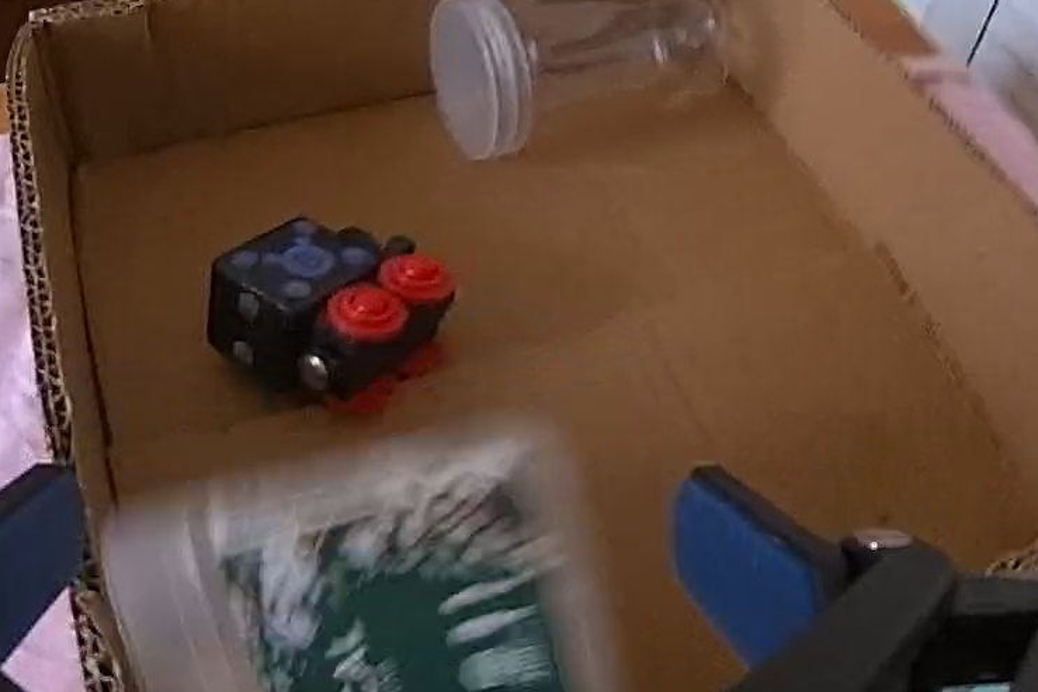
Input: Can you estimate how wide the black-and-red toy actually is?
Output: 0.060 meters
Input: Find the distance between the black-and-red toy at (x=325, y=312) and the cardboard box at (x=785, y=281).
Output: 0.145 meters
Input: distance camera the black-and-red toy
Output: 0.251 meters
